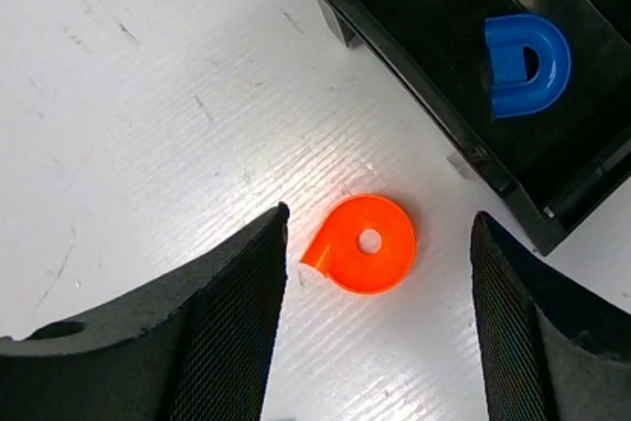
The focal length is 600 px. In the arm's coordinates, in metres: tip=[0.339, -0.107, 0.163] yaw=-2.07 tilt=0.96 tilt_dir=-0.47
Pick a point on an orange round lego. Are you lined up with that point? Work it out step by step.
Orange round lego: at (365, 243)
Where the gripper would land if lowered straight down: (399, 209)
Offset right in the picture ≈ -0.017 m
Offset up in the picture ≈ -0.017 m
Picture right, in the arm's axes = (cos(yaw), sin(yaw)) = (cos(-2.07), sin(-2.07)) = (-0.479, -0.878)
Picture up, in the arm's axes = (-sin(yaw), cos(yaw)) = (0.878, -0.479)
Move = offset right · picture right + offset up · picture up = -0.017 · (-0.479, -0.878) + (-0.017) · (0.878, -0.479) = (-0.007, 0.023) m
New position = tip + move = (0.339, -0.107) + (-0.007, 0.023) = (0.332, -0.084) m
Length of the move = √((-0.007)² + 0.023²) = 0.024 m
Lined up (within 0.02 m)? 0.024 ≥ 0.02, so no
